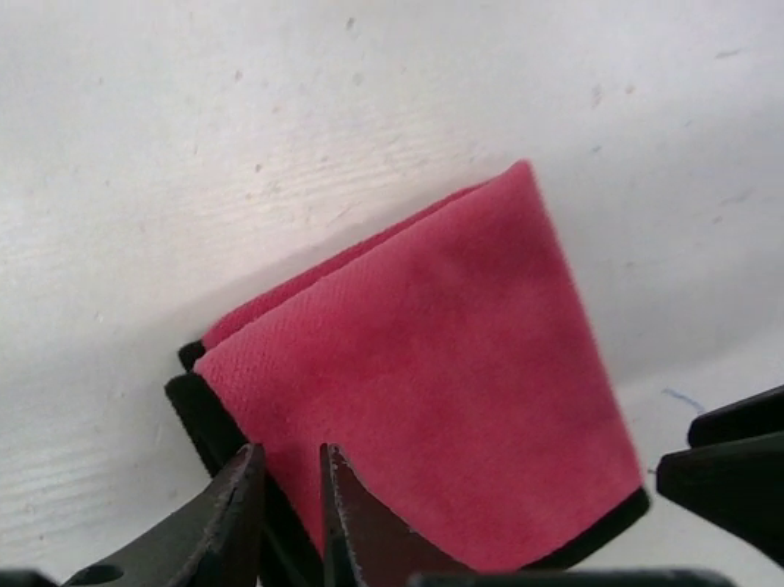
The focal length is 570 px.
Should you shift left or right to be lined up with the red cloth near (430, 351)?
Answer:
Going by the photo, right.
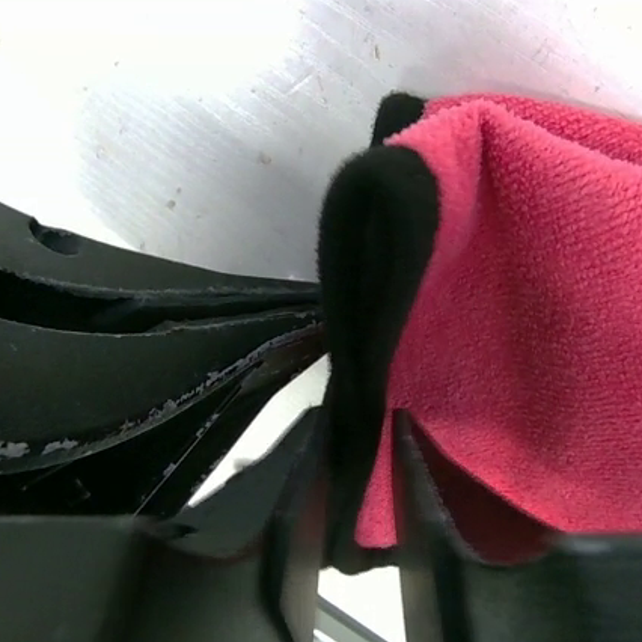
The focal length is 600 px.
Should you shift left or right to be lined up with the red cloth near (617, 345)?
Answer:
Going by the photo, right.
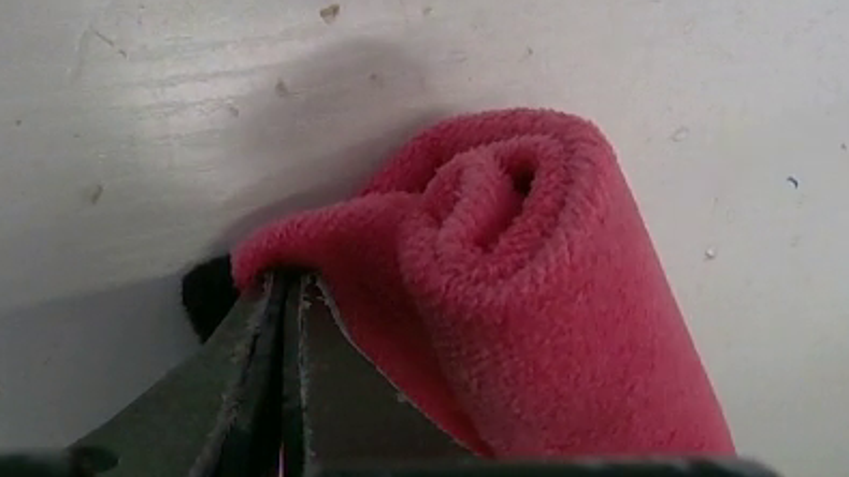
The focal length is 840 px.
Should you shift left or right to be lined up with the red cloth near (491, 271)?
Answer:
Going by the photo, right.
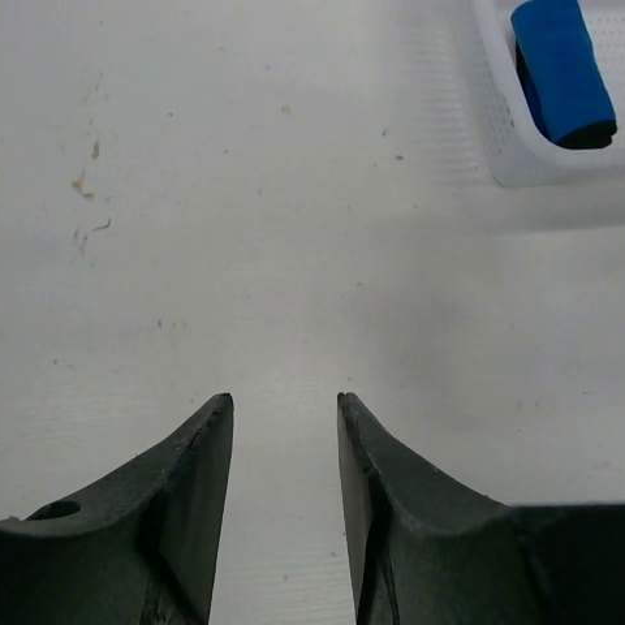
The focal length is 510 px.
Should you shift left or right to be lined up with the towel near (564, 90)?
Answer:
Going by the photo, right.
